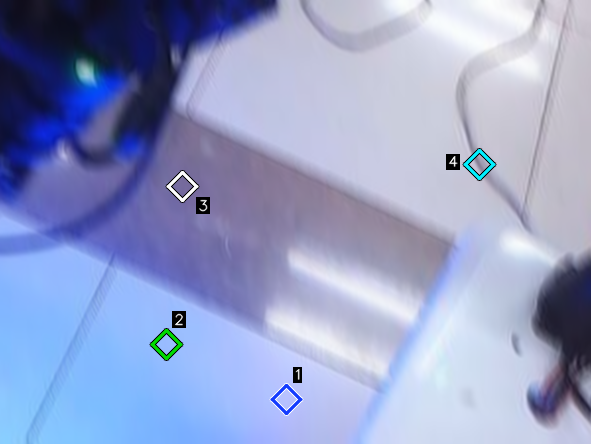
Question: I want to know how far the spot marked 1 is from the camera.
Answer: That's 1.31 meters.

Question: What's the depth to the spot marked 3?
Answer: The camera is 1.40 meters from the spot marked 3.

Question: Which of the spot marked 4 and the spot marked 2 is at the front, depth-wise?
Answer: The spot marked 2 is closer.

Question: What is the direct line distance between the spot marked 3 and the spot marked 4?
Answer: They're about 0.56 meters apart.

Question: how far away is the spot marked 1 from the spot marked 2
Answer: Roughly 0.19 meters in a straight line.

